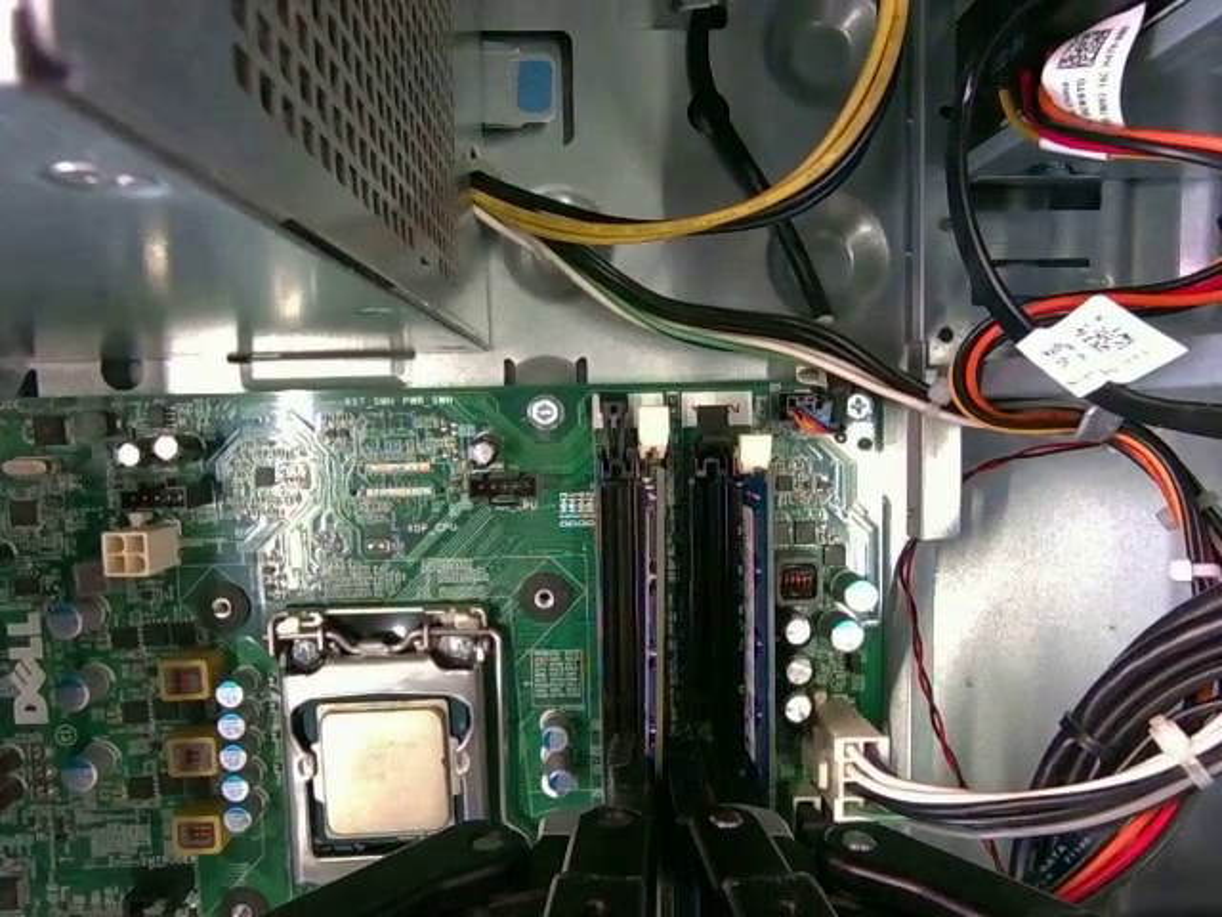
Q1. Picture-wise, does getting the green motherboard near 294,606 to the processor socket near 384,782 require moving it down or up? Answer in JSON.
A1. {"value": "down"}

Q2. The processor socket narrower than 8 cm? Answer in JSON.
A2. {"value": true}

